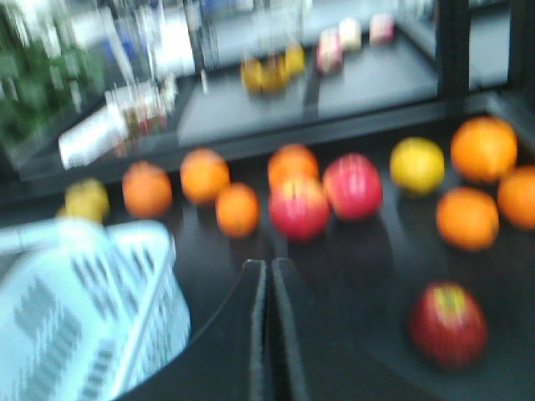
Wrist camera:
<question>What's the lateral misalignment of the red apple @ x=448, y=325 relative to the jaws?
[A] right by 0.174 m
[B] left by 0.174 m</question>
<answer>[A] right by 0.174 m</answer>
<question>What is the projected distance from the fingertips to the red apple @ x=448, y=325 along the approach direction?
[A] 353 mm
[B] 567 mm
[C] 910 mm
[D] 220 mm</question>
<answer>[D] 220 mm</answer>
